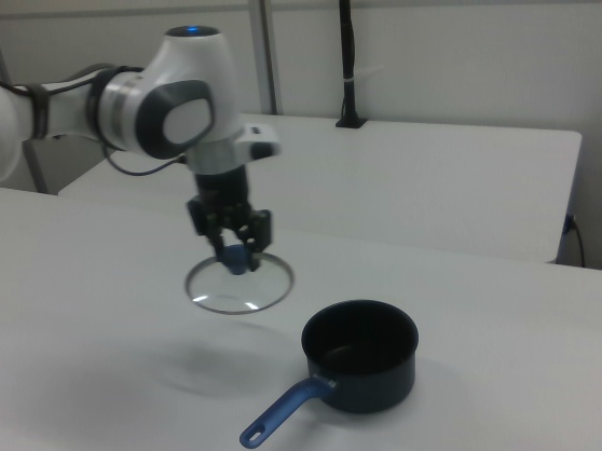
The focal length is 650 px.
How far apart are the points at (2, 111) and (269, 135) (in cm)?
36.6
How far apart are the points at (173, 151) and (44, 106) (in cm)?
15.7
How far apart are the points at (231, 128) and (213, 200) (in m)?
0.106
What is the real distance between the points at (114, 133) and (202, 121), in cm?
10.5
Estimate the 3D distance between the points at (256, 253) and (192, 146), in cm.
19.3
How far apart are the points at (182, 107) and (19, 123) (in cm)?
19.3
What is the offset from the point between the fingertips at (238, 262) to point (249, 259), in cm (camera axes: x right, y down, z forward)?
1.7, -0.5, -3.9
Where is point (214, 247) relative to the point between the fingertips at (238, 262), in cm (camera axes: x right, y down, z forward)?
-3.8, -2.3, -0.4
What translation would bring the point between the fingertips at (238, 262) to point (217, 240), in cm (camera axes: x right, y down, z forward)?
-3.3, -3.5, -0.5
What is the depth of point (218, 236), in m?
1.000
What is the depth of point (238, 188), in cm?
90.0
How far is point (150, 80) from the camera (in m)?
0.759
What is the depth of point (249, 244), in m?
0.946
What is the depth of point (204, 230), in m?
0.998
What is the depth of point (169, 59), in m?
0.771
